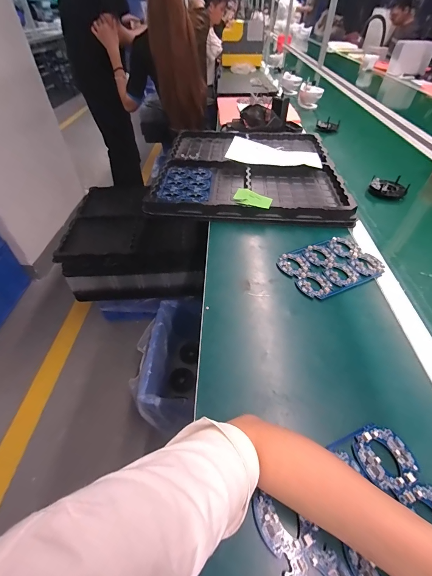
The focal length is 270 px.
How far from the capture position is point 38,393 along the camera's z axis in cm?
120.2

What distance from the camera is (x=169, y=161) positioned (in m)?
0.867

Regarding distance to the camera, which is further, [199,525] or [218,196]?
[218,196]

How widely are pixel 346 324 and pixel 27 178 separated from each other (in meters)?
1.467

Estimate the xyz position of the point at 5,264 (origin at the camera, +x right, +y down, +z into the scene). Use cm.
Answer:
(-101.7, -11.2, 129.7)

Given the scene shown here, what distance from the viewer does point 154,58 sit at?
3.834 ft

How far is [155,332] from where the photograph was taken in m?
1.001

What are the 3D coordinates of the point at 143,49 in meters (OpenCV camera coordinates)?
(-0.330, -1.086, 1.224)

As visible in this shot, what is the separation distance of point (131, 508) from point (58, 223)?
5.395ft

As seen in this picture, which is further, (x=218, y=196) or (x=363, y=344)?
(x=218, y=196)

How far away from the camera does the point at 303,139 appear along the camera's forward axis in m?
1.042

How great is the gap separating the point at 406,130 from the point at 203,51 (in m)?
1.004

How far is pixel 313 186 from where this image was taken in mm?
793

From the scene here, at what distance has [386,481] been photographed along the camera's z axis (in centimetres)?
31.0

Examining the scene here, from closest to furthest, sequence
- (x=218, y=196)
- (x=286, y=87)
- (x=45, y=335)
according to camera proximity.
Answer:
(x=218, y=196)
(x=45, y=335)
(x=286, y=87)

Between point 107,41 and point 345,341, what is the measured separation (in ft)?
5.533

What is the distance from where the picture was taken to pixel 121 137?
69.81 inches

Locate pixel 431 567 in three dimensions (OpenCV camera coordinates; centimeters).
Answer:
(15.2, 19.7, 19.0)

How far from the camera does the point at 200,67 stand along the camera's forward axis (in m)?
1.183

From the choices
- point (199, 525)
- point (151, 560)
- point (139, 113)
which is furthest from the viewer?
point (139, 113)

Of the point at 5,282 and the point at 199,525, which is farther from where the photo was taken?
the point at 5,282

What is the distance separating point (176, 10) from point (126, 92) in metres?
0.433
